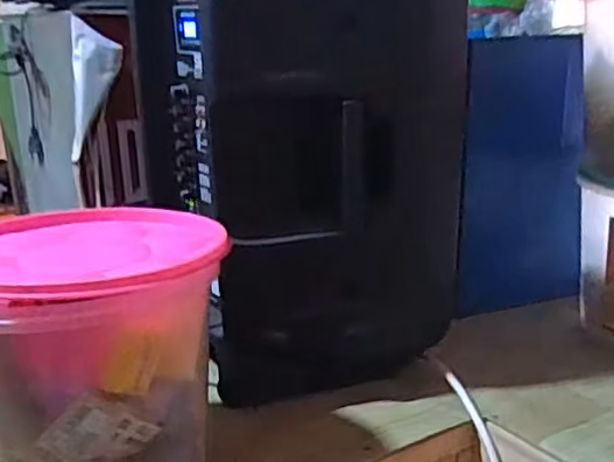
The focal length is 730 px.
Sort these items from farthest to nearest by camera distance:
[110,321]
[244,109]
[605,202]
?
1. [605,202]
2. [244,109]
3. [110,321]

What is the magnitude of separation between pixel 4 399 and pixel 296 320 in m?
0.33

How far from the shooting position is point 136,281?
1.862ft

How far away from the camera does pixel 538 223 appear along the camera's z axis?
41.66 inches

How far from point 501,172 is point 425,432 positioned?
457mm

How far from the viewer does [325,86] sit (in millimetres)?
751

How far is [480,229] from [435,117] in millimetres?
331

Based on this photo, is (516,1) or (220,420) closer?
(220,420)

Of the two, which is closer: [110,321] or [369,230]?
[110,321]

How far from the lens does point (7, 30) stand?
4.753ft

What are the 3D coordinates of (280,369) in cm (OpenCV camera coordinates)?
(-3.1, 16.1, 83.4)

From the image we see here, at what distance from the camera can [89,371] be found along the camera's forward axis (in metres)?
0.59

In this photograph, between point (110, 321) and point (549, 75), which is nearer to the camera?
point (110, 321)

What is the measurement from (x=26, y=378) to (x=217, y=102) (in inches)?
12.63

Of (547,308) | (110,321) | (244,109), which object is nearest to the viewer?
(110,321)

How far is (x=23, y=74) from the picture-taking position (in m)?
1.42

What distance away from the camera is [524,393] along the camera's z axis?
84.9 centimetres

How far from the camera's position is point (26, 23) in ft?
4.67

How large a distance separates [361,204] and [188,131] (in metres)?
0.24

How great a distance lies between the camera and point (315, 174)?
0.77m

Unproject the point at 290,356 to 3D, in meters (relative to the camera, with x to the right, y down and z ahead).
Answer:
(-0.019, 0.144, 0.827)

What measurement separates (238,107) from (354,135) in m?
0.13

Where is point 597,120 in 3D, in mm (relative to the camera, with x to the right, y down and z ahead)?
(379, -143, 959)
